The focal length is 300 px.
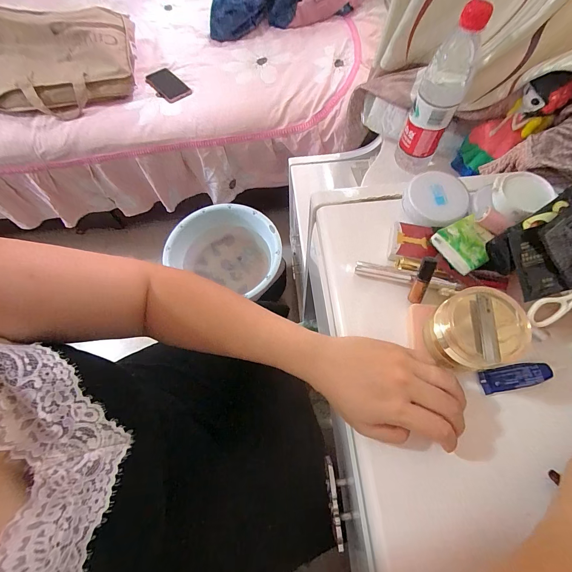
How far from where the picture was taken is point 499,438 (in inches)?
11.11

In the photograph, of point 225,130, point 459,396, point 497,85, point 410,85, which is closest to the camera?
point 459,396

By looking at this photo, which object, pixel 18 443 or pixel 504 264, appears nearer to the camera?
pixel 18 443

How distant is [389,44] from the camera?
533mm

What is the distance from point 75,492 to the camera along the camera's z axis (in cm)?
20.7

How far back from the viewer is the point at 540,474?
0.265m

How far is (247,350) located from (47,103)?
94.4cm

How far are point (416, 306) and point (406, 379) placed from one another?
0.100 m

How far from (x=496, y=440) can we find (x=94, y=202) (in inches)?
45.04

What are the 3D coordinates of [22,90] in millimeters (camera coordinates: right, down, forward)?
(-682, -508, 774)

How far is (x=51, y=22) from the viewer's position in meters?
0.807

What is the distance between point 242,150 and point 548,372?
2.776 ft

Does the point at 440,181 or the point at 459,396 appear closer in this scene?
the point at 459,396

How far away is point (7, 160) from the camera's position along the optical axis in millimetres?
815

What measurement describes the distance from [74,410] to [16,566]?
92mm

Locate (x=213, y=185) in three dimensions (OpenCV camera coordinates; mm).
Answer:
(-227, -315, 933)

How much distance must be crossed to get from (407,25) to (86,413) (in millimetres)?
689

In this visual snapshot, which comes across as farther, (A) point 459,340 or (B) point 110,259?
(B) point 110,259

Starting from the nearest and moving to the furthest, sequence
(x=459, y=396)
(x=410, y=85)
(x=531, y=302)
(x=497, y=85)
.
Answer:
(x=459, y=396) → (x=531, y=302) → (x=497, y=85) → (x=410, y=85)

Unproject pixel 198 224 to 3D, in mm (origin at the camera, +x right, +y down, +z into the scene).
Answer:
(-253, -179, 864)

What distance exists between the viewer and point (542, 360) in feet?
0.987

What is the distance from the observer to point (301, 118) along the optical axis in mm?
815

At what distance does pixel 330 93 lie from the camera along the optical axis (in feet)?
2.718
